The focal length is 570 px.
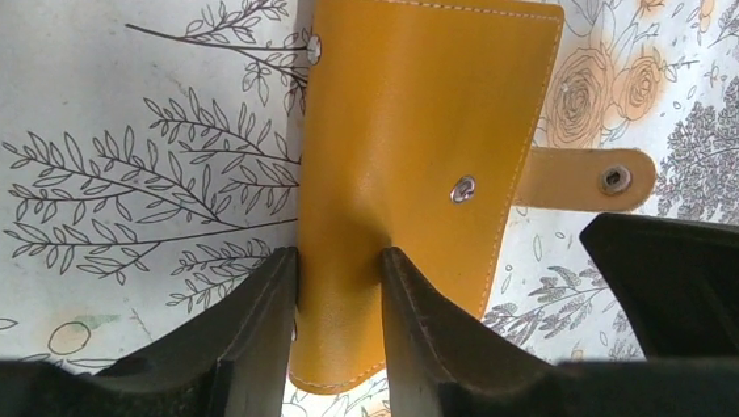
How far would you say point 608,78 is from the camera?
8.42 inches

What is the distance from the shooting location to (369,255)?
0.15 metres

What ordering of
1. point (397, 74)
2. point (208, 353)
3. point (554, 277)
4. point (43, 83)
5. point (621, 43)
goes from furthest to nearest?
point (554, 277)
point (621, 43)
point (397, 74)
point (43, 83)
point (208, 353)

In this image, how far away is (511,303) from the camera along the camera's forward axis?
22.4cm

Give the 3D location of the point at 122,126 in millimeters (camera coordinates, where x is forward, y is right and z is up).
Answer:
(115, -51, 17)

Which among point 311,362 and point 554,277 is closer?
point 311,362

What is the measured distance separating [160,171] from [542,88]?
4.16 inches

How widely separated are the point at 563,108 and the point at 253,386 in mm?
162

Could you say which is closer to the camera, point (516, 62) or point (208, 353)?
point (208, 353)

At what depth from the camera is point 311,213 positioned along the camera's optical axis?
138 mm

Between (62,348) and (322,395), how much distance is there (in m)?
0.07

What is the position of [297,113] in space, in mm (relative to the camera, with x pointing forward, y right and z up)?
(139, -18, 24)

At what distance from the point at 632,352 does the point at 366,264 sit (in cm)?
22.4

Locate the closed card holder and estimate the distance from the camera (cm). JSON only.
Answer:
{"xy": [416, 104], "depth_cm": 13.5}

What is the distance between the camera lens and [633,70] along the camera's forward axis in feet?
0.73

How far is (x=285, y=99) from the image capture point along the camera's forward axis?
13.6 centimetres

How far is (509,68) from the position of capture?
5.89 inches

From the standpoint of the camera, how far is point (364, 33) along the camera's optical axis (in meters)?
0.12
